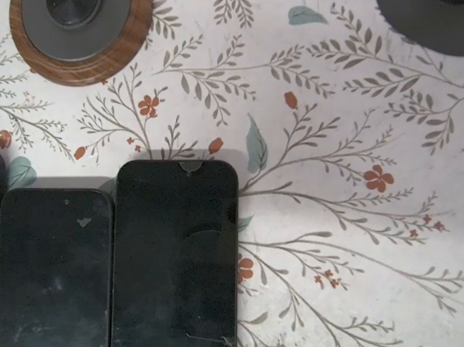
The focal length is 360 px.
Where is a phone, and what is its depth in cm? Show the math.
Position in the image: (174, 257)
Endpoints: (112, 302), (235, 304)
Span in the image = √((235 − 112)² + (304 − 302)²) = 123 px
Real span ≈ 6.9 cm
Depth = focal length × real span / span in the image = 360 × 6.9 / 123 = 20.2 cm
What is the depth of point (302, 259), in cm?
20.2
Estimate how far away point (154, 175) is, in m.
0.208
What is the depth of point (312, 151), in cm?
20.6
